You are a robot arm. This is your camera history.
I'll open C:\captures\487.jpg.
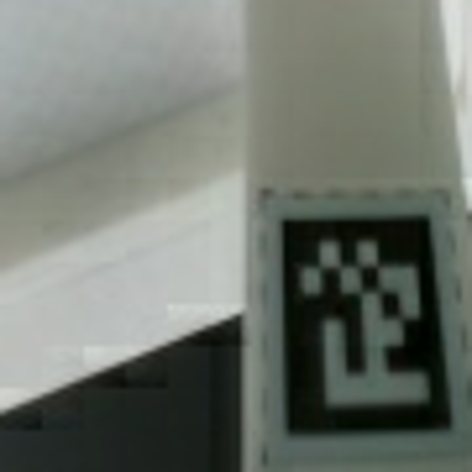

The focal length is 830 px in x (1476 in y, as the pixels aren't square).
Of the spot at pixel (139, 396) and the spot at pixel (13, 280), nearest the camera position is the spot at pixel (13, 280).
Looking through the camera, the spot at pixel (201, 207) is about 236 millimetres away.
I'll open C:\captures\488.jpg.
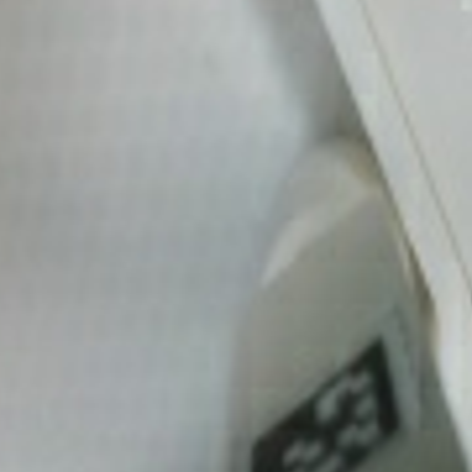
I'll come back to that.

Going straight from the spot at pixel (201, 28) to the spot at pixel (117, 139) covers 25 millimetres.
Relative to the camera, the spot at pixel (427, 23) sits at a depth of 156 millimetres.
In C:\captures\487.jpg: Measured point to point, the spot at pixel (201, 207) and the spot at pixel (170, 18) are 33 millimetres apart.
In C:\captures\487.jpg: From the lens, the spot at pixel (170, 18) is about 244 millimetres away.
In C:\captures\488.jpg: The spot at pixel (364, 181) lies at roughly 174 millimetres from the camera.
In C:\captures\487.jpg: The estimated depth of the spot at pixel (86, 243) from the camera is 239 millimetres.
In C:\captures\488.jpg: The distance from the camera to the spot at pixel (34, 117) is 201 millimetres.
